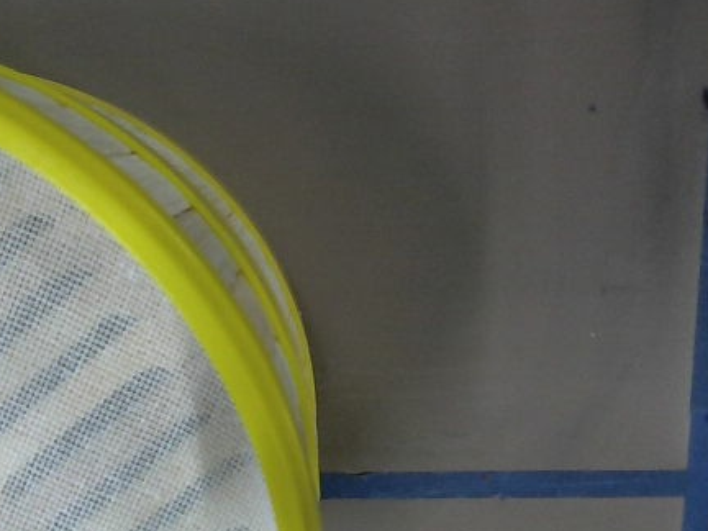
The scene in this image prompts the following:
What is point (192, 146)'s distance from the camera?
246mm

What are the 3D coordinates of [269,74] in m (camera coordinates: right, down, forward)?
(-0.027, -0.061, 0.244)

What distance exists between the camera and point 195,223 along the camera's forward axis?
0.517ft

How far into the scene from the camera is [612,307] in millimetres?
262

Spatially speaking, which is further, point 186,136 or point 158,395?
point 186,136

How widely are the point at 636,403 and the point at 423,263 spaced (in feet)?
0.291

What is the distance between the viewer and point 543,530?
0.892 feet

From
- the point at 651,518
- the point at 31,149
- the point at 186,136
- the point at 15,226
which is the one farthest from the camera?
the point at 651,518

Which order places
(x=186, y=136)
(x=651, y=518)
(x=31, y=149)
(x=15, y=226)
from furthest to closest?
(x=651, y=518) > (x=186, y=136) > (x=15, y=226) > (x=31, y=149)

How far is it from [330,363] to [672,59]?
0.145 meters

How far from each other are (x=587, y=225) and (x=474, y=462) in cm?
8.9

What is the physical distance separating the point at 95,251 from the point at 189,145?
92 millimetres

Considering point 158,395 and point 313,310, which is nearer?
point 158,395

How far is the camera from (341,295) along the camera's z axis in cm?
25.5

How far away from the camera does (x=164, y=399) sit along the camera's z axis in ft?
0.548

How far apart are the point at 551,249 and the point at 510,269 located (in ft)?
0.048

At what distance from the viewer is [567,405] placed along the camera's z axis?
0.873 feet

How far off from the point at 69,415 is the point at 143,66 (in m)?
0.122

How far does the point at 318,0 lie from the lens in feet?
0.794

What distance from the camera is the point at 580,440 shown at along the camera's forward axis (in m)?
0.268

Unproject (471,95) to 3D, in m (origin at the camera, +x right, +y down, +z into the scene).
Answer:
(0.037, -0.054, 0.249)

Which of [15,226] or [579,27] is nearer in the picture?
[15,226]

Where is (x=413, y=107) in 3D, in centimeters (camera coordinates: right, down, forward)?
(1.9, -5.0, 24.8)
